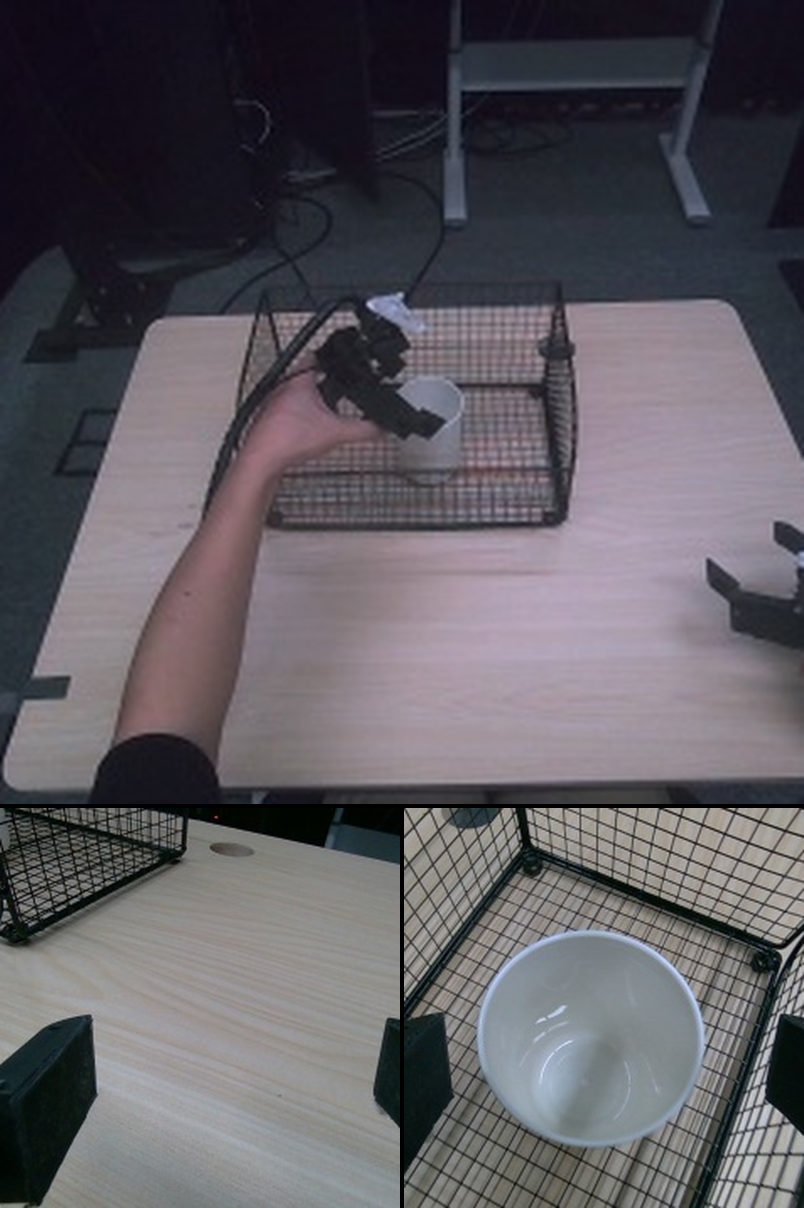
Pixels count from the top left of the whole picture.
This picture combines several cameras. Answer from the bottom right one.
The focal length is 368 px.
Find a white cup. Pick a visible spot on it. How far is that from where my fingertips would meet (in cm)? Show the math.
Where the fingertips would meet: pixel (607, 1030), depth ~ 11.4 cm
White cup: pixel (591, 1036), depth ~ 20.9 cm
Forward = object depth - fingertip depth = 20.9 - 11.4 = 9.5 cm
Right of the fingertips ~ -0.1 cm
Down from the fingertips ~ 1.0 cm
Distance = sqrt(forward**2 + right**2 + down**2) = sqrt(9.5**2 + (-0.1)**2 + 1.0**2) = 9.6 cm
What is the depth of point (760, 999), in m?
0.239
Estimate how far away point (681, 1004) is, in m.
0.126
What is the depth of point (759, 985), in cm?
24.2
